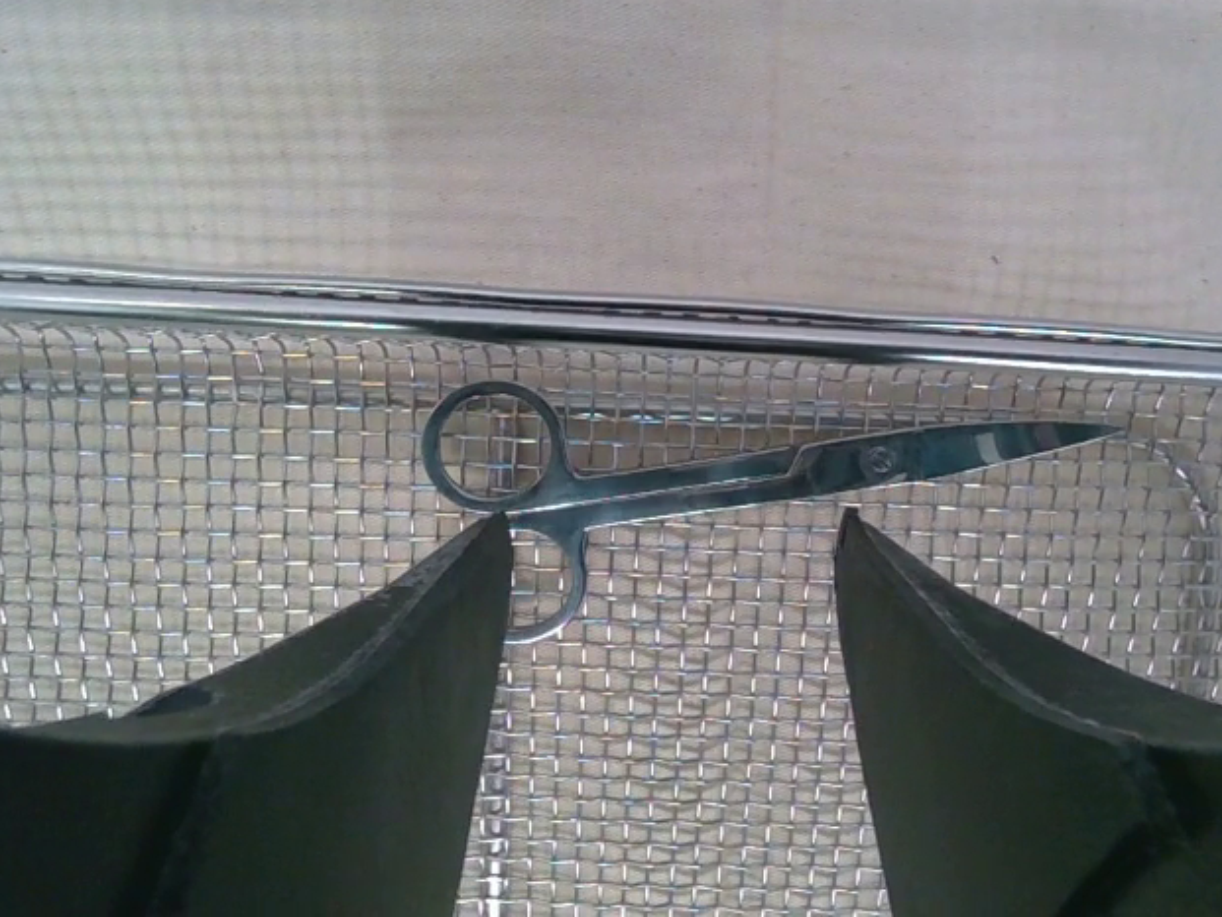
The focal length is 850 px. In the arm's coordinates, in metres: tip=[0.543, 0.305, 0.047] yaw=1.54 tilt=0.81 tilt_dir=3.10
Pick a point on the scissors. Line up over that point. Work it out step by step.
Scissors: pixel (723, 475)
Spot straight below the gripper: (670, 520)
Error right in the picture ≈ 0.011 m
Error up in the picture ≈ 0.009 m
Picture right, in the arm's axes = (cos(yaw), sin(yaw)) = (cos(1.54), sin(1.54)) = (0.031, 1.000)
Picture up, in the arm's axes = (-sin(yaw), cos(yaw)) = (-1.000, 0.031)
Move = error right · picture right + error up · picture up = 0.011 · (0.031, 1.000) + 0.009 · (-1.000, 0.031) = (-0.009, 0.011) m
New position = tip + move = (0.543, 0.305) + (-0.009, 0.011) = (0.534, 0.316) m
Length of the move = √((-0.009)² + 0.011²) = 0.014 m
Lined up before the move (within 0.02 m)? 0.014 < 0.02, so yes
